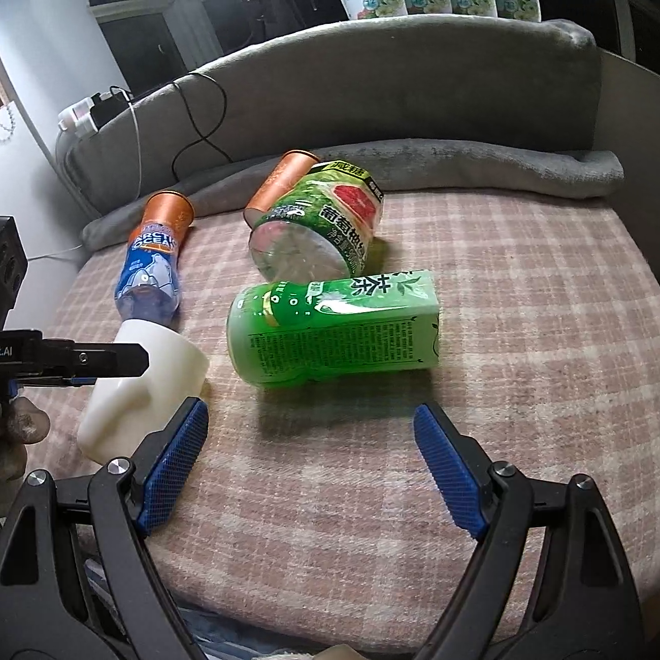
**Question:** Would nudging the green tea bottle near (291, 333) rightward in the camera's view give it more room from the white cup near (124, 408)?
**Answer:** Yes.

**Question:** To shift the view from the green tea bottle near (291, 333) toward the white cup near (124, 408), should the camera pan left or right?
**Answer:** Left.

